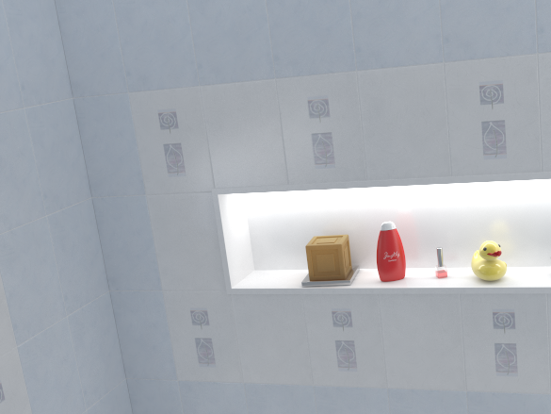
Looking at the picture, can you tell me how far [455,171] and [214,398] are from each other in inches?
46.0

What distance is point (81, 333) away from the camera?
2.77 metres

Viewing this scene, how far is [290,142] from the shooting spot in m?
2.56

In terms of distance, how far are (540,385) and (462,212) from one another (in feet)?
1.90

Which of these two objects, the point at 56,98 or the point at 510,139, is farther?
the point at 56,98

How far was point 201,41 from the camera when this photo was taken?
2586 millimetres

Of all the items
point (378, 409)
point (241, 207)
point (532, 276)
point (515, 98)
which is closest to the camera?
point (515, 98)

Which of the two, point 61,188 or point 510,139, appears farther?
point 61,188

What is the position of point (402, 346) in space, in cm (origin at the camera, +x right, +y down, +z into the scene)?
(40, 44, 258)

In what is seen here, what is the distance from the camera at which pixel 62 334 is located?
2.68 meters

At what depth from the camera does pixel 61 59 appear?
2.75m

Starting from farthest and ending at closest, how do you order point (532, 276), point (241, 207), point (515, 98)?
point (241, 207)
point (532, 276)
point (515, 98)

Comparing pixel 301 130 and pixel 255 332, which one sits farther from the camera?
pixel 255 332

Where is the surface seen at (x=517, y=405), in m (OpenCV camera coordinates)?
(0.74, 0.61, 2.49)

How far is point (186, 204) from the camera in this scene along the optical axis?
8.98 ft

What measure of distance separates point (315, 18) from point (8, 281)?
1.17 metres

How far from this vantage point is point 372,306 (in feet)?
8.47

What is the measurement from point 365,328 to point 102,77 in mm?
1163

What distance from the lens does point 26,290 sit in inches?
99.6

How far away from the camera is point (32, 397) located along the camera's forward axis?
253 cm

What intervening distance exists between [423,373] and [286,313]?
48cm

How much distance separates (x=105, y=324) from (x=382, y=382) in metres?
0.98

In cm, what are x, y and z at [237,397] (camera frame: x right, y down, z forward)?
(-13, 65, 285)
